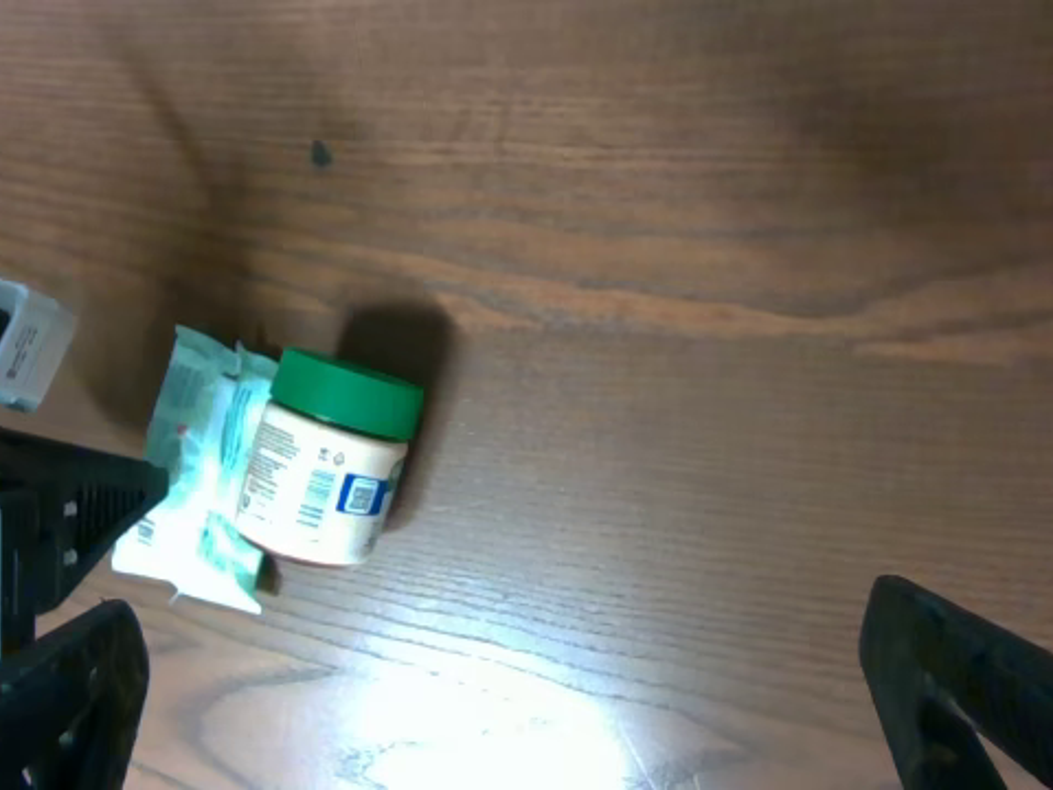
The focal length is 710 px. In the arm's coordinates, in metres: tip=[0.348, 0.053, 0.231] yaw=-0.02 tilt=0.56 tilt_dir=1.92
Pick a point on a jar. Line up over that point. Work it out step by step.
Jar: pixel (341, 418)
Going straight down, the gripper lands at: (603, 513)
Gap right in the image ≈ -0.103 m
Gap up in the image ≈ 0.041 m
Image right, in the arm's axes = (cos(yaw), sin(yaw)) = (cos(-0.02), sin(-0.02)) = (1.000, -0.020)
Image up, in the arm's axes = (-sin(yaw), cos(yaw)) = (0.020, 1.000)
Move = gap right × image right + gap up × image up = -0.103 × (1.000, -0.020) + 0.041 × (0.020, 1.000) = (-0.102, 0.043) m
Goal = tip + move = (0.348, 0.053) + (-0.102, 0.043) = (0.246, 0.096) m
Length of the move = √((-0.102)² + 0.043²) = 0.111 m
Lined up already (within 0.02 m)? 0.111 ≥ 0.02, so no
